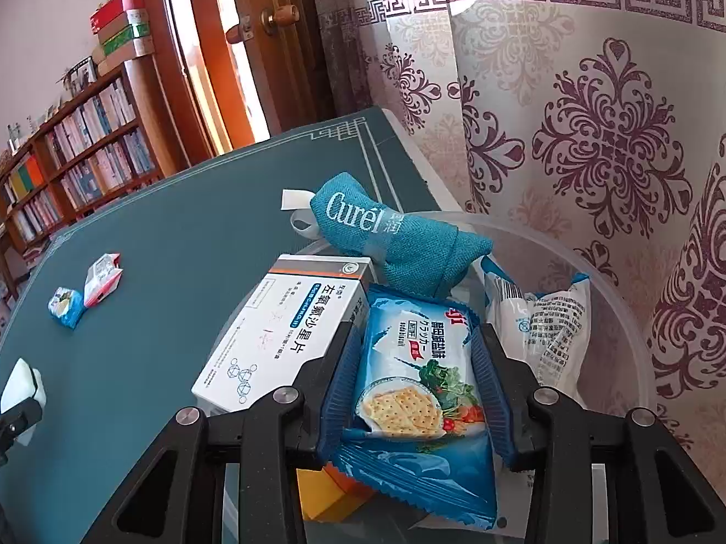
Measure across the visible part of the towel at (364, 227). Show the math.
True size ≈ 9.4 cm
Edge pixels: (310, 202), (464, 274)
Size in the image = √((464 − 310)² + (274 − 202)²) = 170 px
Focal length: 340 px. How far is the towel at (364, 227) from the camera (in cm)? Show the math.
Distance = focal length × true size ÷ size in the image = 340 × 9.4 ÷ 170 = 18.8 cm
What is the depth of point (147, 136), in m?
1.034
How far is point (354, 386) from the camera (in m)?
0.101
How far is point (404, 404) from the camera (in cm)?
9.5
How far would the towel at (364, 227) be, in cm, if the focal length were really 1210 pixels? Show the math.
Distance = focal length × true size ÷ size in the image = 1210 × 9.4 ÷ 170 = 66.9 cm
